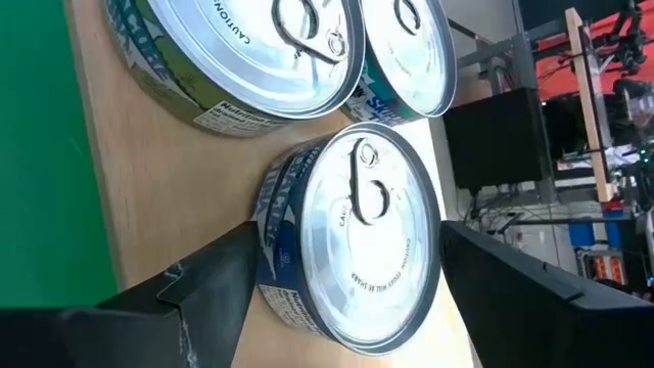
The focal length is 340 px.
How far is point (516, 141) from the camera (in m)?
2.099
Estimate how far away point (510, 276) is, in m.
0.073
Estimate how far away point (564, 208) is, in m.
2.686
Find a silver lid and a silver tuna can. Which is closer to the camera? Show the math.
Silver lid: pixel (366, 234), depth ≈ 11.9 cm
Silver tuna can: pixel (405, 90), depth ≈ 15.1 cm
Depths: 11.9 < 15.1
Closer to the camera: silver lid
